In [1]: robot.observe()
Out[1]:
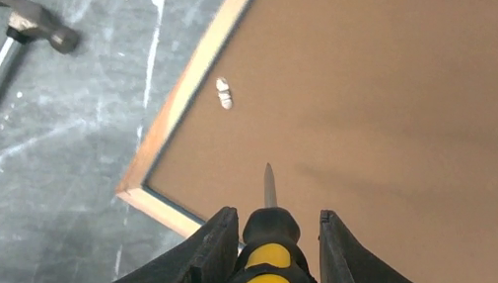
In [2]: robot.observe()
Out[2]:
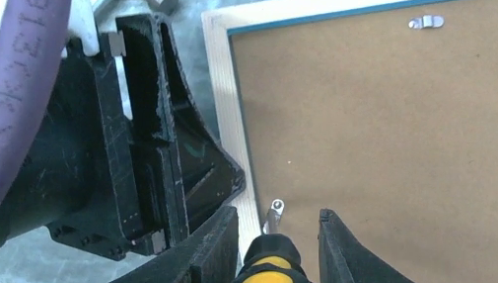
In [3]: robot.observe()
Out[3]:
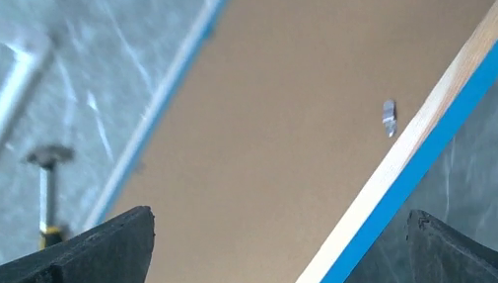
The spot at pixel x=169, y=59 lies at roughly 0.531 meters from the camera.
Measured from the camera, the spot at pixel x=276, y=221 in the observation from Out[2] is 0.270 meters away.
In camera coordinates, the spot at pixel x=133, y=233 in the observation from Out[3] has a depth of 0.133 meters.
